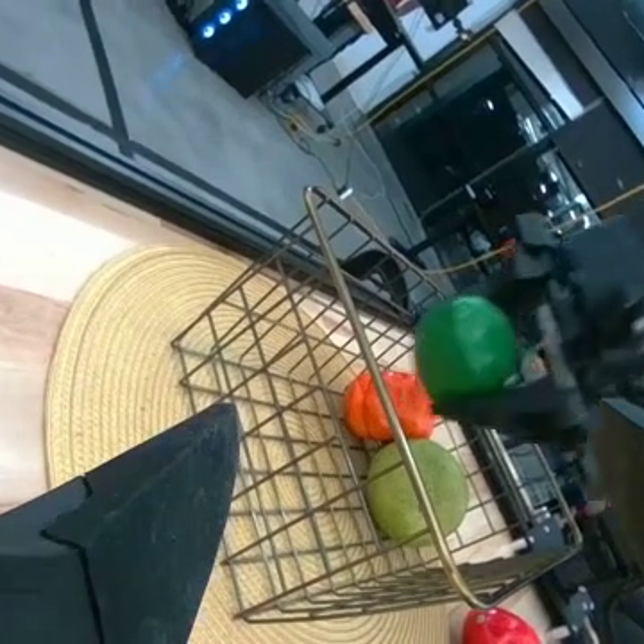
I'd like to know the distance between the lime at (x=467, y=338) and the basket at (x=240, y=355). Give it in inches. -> Around 6.1 inches
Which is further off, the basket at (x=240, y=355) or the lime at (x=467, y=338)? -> The basket
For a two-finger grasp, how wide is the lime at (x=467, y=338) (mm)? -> Around 58 millimetres
